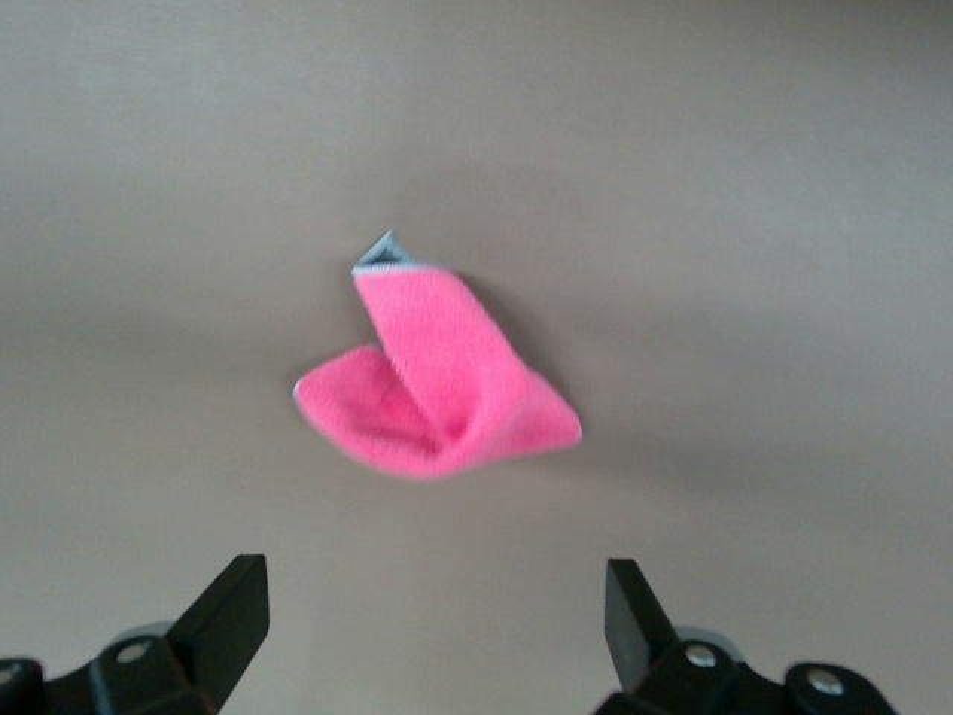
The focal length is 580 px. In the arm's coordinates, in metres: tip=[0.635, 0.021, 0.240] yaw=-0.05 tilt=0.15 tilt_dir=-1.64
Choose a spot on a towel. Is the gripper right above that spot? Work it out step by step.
Towel: pixel (438, 402)
Where the gripper would land: (459, 374)
Gap right in the picture ≈ -0.013 m
Gap up in the picture ≈ -0.020 m
Picture right, in the arm's axes = (cos(yaw), sin(yaw)) = (cos(-0.05), sin(-0.05)) = (0.999, -0.050)
Picture up, in the arm's axes = (-sin(yaw), cos(yaw)) = (0.050, 0.999)
Move = gap right × picture right + gap up × picture up = -0.013 × (0.999, -0.050) + (-0.020) × (0.050, 0.999) = (-0.014, -0.019) m
Target = tip + move = (0.635, 0.021) + (-0.014, -0.019) = (0.621, 0.002) m
Length of the move = √((-0.014)² + (-0.019)²) = 0.024 m
Lined up (within 0.02 m)? 0.024 ≥ 0.02, so no
